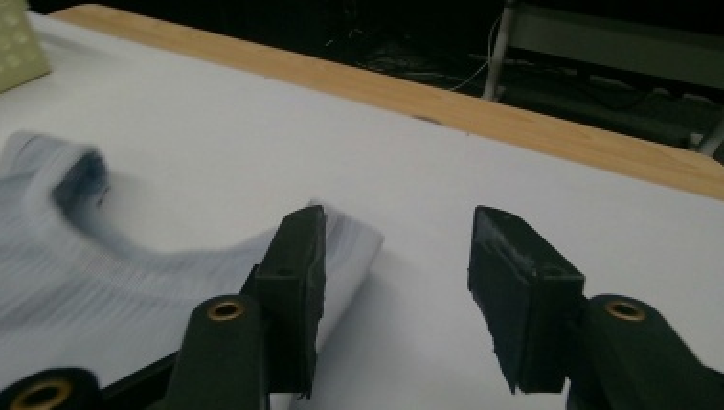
What's the depth to the point at [600, 211]?
273 millimetres

Straight-line distance, the point at [129, 353] to the point at [16, 43]?
338 millimetres

How far is the point at [16, 43] from me, looking through this camera?
366 millimetres

